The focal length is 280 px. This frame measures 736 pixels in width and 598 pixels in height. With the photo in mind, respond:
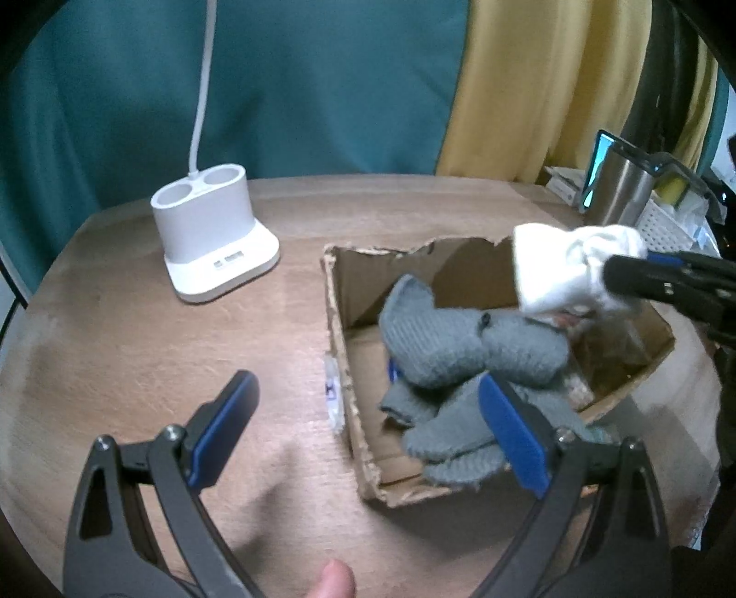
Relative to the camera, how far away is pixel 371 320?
18.9 centimetres

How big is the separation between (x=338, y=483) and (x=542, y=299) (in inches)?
5.38

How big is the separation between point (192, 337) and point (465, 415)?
0.183 m

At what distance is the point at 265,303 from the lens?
0.674 feet

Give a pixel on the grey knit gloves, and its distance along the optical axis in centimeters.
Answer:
(460,350), 12.0 centimeters

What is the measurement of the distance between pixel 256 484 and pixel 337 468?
0.149 ft

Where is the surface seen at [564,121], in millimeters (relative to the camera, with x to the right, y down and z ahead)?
(388, -348, 375)

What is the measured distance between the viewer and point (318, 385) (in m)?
0.164

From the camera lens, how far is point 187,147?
0.948 ft

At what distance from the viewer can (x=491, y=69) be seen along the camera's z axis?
0.869ft

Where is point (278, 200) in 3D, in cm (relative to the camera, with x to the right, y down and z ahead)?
(-10.9, -12.0, 32.0)

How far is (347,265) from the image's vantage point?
0.506ft

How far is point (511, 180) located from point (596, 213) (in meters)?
0.184

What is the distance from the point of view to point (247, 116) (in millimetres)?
284

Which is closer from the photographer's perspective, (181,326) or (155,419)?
(155,419)

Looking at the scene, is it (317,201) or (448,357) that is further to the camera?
(317,201)

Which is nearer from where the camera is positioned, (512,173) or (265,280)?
(265,280)

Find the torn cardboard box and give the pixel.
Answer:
(341,322)

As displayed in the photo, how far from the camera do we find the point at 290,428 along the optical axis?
0.144 m
